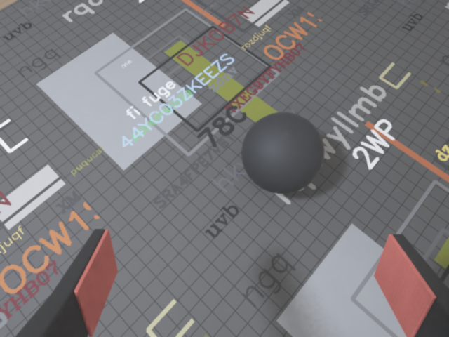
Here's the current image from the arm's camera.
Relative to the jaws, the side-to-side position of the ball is 2.7 centimeters to the right.
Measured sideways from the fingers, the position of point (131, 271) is 7.2 centimeters to the left.
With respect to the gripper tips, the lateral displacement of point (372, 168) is 10.8 centimeters to the right.
